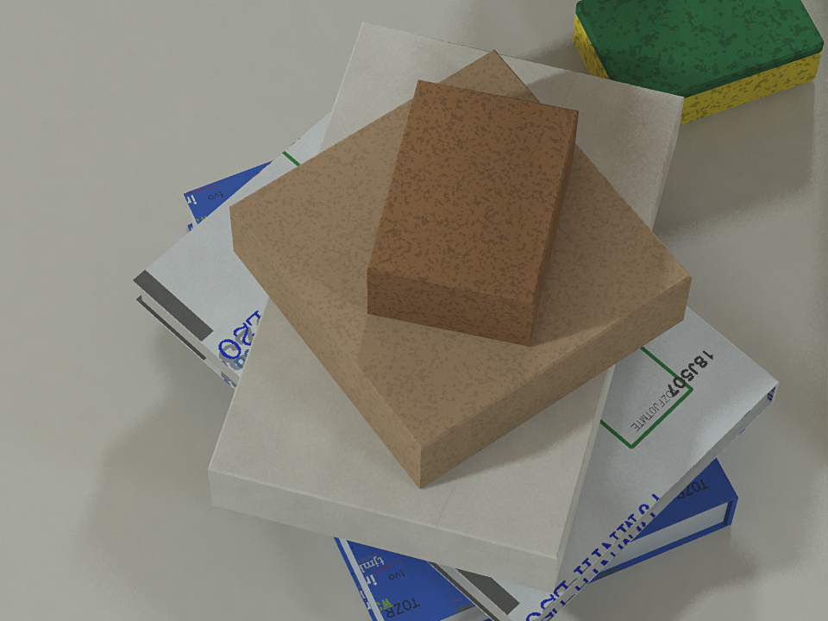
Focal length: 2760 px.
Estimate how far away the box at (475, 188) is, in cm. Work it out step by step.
Physical size: about 8.3 cm
Endpoints: (443, 328), (497, 95)
Apparent size = sqrt((497 - 443)^2 + (328 - 95)^2) = 239 px
Distance from the camera = focal length * physical size / apparent size = 2760 * 8.3 / 239 = 95.8 cm
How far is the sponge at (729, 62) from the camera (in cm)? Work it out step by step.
Physical size: about 9.4 cm
Endpoints: (584, 62), (818, 62)
Apparent size = 818 - 584 = 234 px
Distance from the camera = focal length * physical size / apparent size = 2760 * 9.4 / 234 = 110.9 cm
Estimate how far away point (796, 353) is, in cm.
106.1
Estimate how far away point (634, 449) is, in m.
1.00
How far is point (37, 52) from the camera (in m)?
1.12
